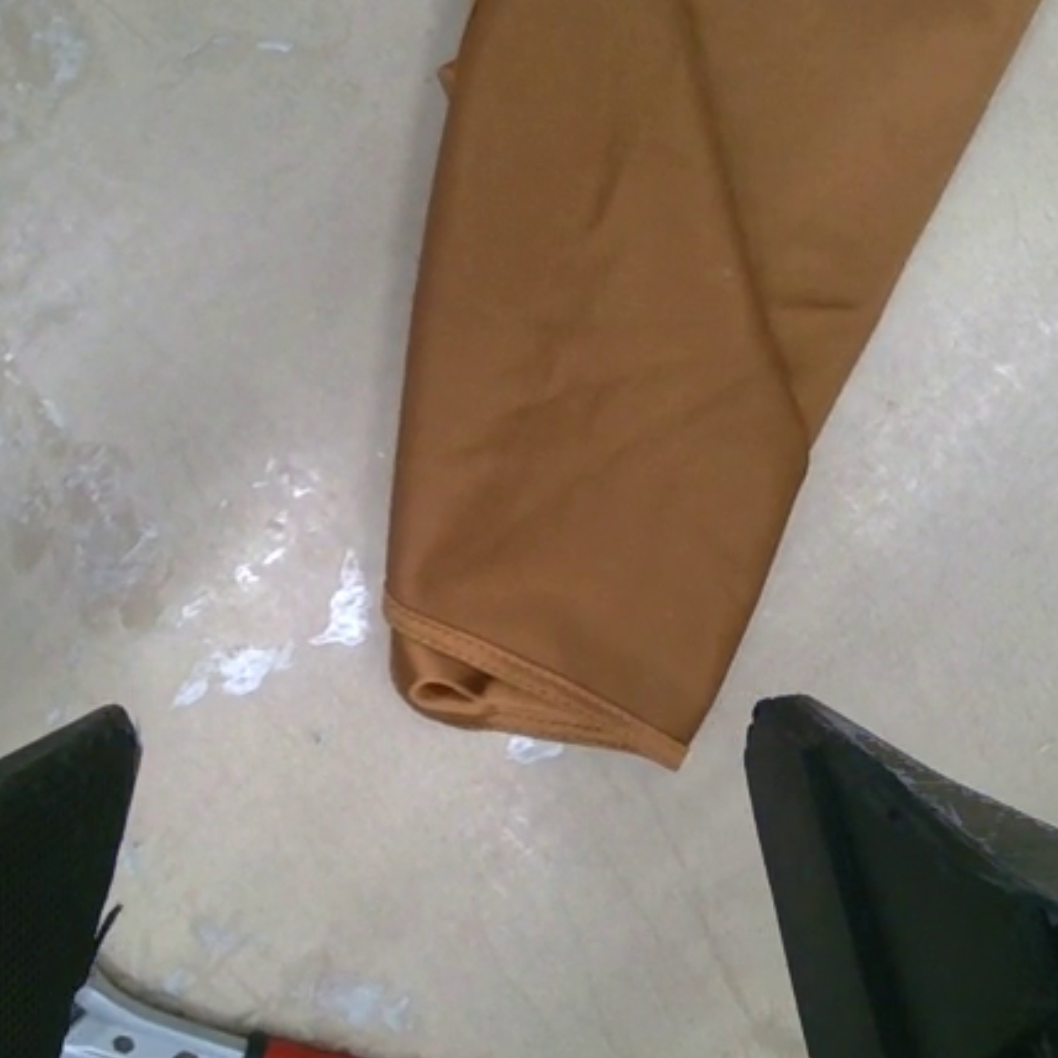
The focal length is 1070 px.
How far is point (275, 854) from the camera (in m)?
0.338
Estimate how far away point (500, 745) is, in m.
0.333
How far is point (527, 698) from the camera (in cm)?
30.9
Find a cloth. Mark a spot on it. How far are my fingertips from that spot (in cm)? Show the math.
Where the fingertips would meet: at (457, 719), depth: about 14.8 cm
Cloth: at (725, 85), depth: about 27.3 cm
Forward = object depth - fingertip depth = 27.3 - 14.8 = 12.5 cm
Right of the fingertips: about 6.3 cm
Down from the fingertips: about -14.2 cm
Distance = sqrt(forward^2 + right^2 + down^2) = sqrt(12.5^2 + 6.3^2 + (-14.2)^2) = 19.9 cm
